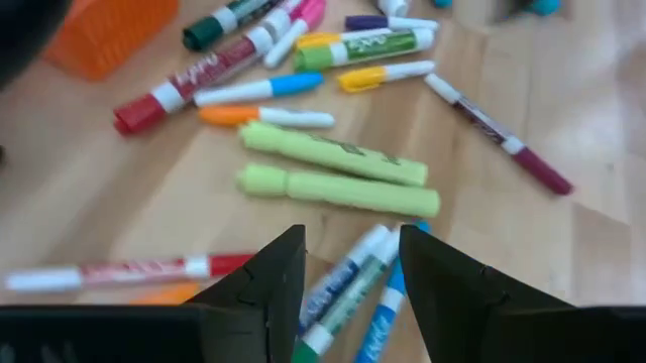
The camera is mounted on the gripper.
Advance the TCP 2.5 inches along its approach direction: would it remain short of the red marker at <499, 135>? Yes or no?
yes
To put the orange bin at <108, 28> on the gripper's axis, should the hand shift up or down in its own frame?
up
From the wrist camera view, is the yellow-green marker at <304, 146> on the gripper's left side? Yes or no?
yes
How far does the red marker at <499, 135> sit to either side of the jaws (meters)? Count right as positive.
0.120
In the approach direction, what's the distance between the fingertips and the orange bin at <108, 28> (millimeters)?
113
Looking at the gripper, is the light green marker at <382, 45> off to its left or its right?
right
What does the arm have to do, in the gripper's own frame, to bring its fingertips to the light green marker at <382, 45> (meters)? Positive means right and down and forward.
(0.034, -0.070, 0.179)
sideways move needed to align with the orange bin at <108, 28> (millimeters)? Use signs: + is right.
-138
